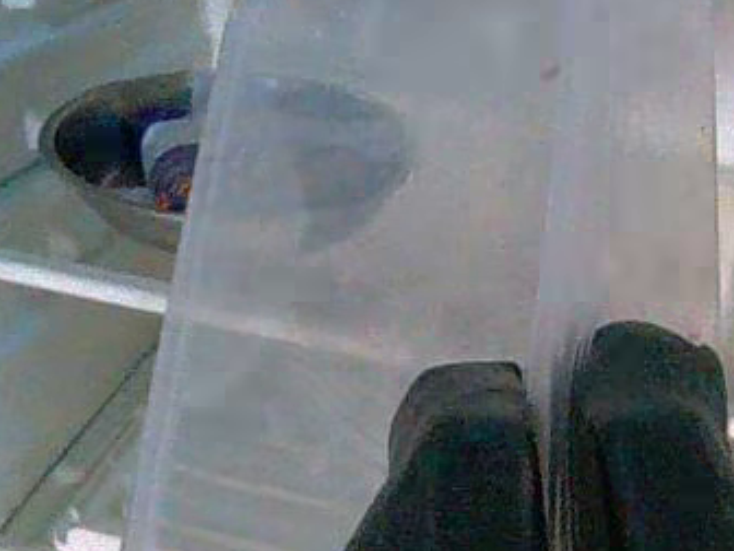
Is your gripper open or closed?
Slightly open, with a narrow gap
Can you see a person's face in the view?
No
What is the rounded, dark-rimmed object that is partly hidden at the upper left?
It looks like a bowl with something inside it.
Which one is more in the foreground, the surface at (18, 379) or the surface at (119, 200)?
The surface at (119, 200)
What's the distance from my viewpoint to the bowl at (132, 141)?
About 16.0 in
